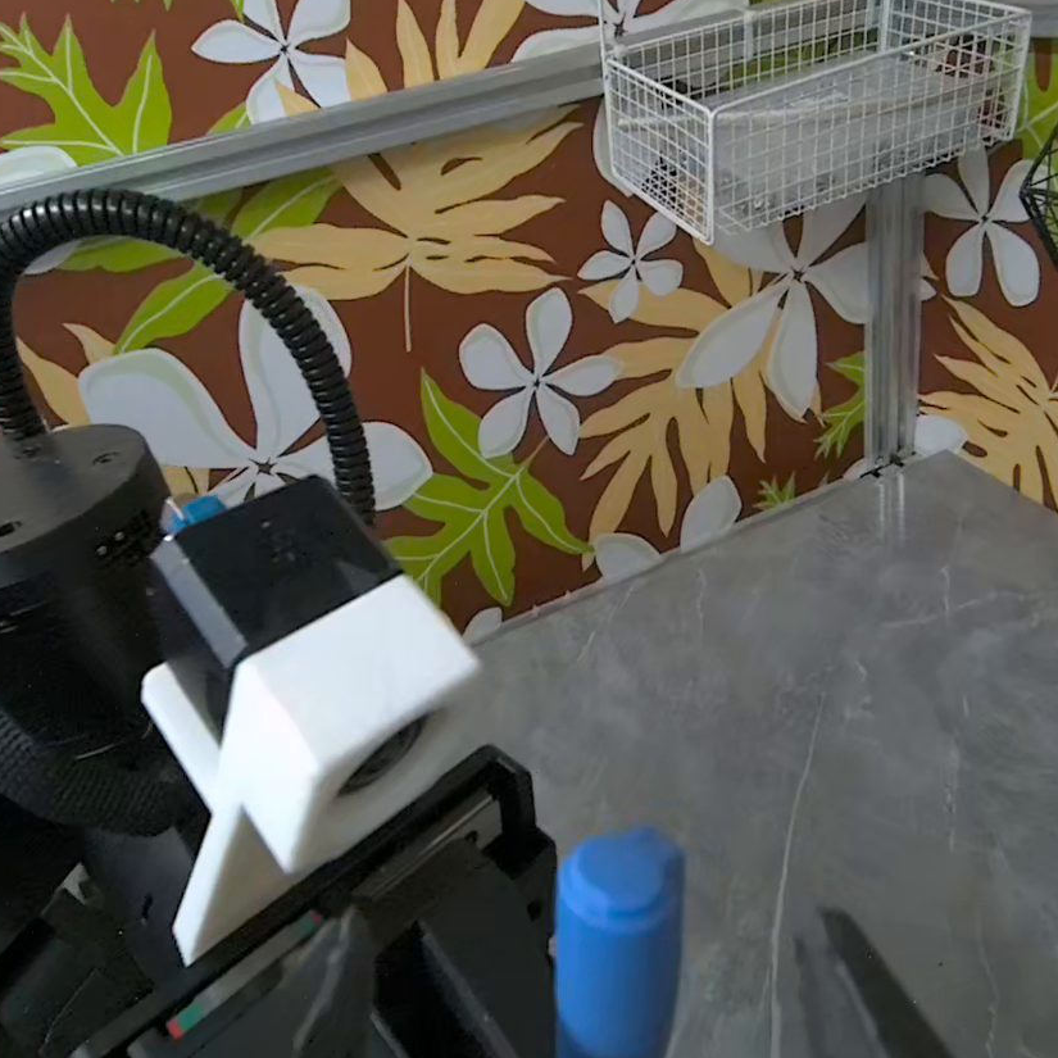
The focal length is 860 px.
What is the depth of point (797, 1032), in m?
0.455
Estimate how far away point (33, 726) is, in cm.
18.7
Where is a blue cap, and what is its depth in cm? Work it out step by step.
Location: (623, 879)
Edge pixels: (558, 1033), (668, 1039)
Span in pixels = √((668 − 558)² + (1039 − 1033)²) = 110 px
Physical span ≈ 1.2 cm
Depth = focal length × physical span ÷ span in pixels = 860 × 1.2 ÷ 110 = 9.4 cm
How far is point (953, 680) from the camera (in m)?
0.629
